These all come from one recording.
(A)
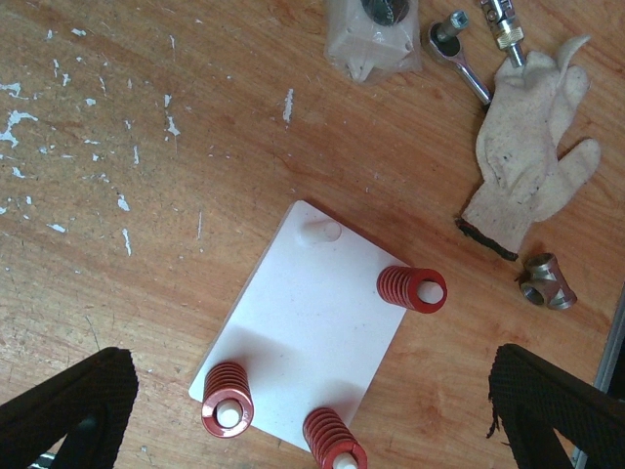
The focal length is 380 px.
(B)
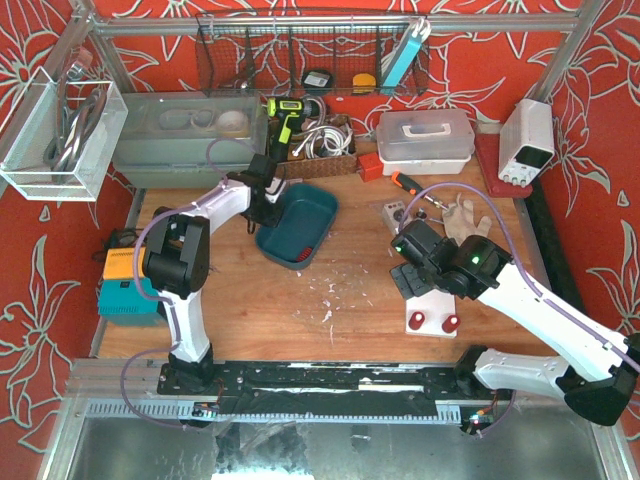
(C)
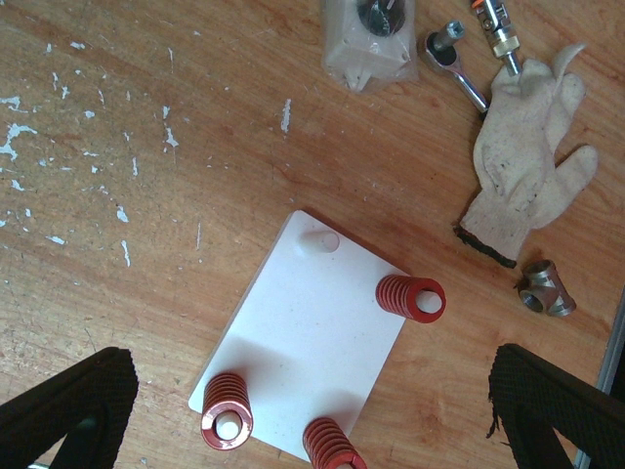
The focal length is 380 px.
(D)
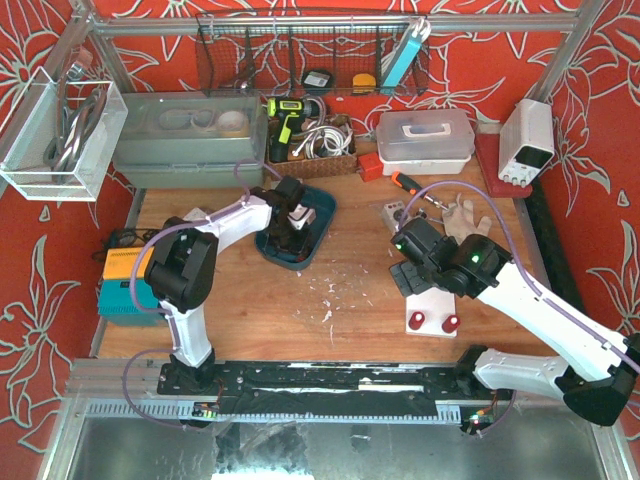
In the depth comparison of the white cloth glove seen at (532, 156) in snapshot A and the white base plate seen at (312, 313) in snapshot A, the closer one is the white base plate.
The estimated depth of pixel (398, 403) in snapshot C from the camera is 31 centimeters.
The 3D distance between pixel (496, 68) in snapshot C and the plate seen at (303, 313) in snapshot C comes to 29 centimeters.
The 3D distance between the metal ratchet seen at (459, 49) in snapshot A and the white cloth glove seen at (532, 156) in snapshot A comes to 11 centimeters.
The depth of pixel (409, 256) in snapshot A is 32 centimeters.
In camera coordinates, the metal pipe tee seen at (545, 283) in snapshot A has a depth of 33 centimeters.
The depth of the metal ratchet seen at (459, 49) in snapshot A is 33 centimeters.
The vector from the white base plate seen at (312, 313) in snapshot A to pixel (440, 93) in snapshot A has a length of 22 centimeters.
